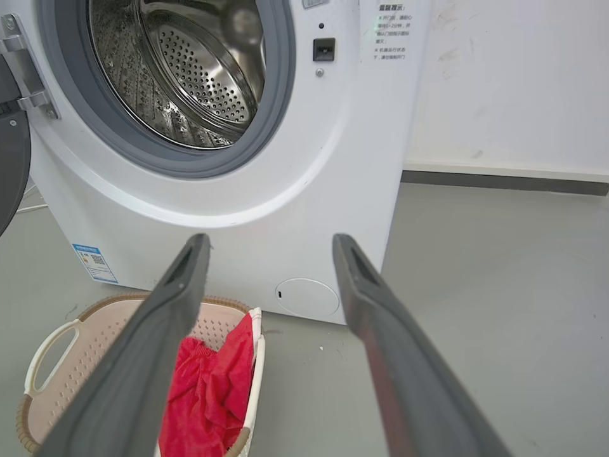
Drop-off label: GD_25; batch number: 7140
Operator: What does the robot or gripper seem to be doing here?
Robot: It seems to be doing laundry, moving items between the basket and the washing machine.
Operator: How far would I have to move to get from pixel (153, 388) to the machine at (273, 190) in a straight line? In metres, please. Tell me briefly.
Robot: The distance separating pixel (153, 388) and the machine at (273, 190) is roughly 0.404 m.
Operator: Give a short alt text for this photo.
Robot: Gripper view of an open front-loading washer and laundry basket
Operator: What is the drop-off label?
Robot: The drop-off label is GD_25.
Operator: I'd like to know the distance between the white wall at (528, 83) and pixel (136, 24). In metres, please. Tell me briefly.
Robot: The straight-line distance between the white wall at (528, 83) and pixel (136, 24) is 0.963 m.
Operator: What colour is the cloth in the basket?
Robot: The cloth is red.
